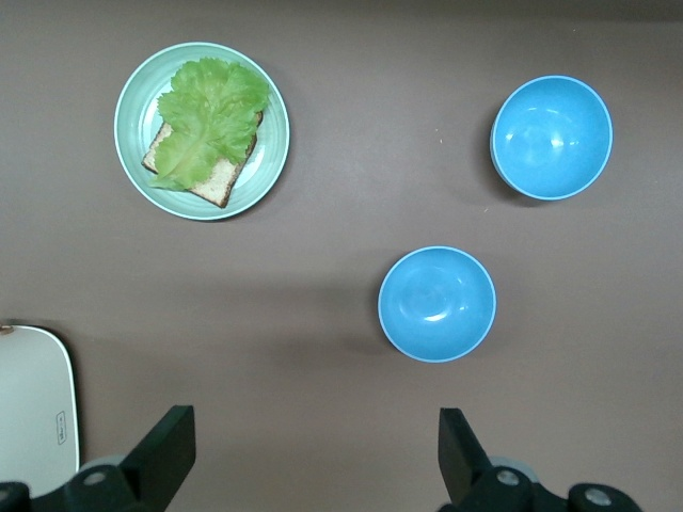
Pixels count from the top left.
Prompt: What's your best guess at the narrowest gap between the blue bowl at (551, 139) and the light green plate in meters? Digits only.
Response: 0.23

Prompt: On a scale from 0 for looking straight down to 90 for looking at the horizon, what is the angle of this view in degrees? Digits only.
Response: 5

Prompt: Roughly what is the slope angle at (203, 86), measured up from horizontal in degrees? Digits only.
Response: 7

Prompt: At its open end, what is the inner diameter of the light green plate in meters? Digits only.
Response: 0.19

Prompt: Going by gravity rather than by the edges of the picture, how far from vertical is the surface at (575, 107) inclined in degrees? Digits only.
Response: 38

